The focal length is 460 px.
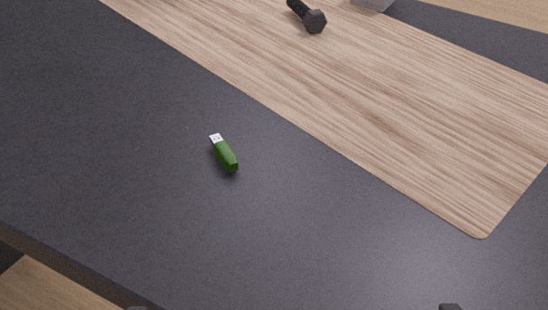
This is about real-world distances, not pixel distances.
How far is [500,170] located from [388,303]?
167mm

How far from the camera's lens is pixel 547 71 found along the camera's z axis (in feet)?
1.618

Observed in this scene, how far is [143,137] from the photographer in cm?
38.6

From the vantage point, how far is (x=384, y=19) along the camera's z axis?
571 millimetres

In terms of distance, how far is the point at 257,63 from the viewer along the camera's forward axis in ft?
1.574

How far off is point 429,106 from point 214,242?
24.8cm

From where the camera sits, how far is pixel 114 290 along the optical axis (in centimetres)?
28.8

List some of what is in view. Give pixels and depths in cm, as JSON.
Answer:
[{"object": "bolt", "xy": [308, 16], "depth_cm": 51.9}, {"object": "plug", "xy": [224, 153], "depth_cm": 35.6}]

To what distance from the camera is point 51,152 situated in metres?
0.369

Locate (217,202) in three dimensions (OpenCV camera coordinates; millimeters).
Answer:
(-40, 34, 334)

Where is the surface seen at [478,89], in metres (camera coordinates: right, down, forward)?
(0.208, -0.066, 0.458)

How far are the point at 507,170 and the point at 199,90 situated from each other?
0.281 m

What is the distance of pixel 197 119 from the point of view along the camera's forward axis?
15.99 inches

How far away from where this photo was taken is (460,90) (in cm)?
45.6
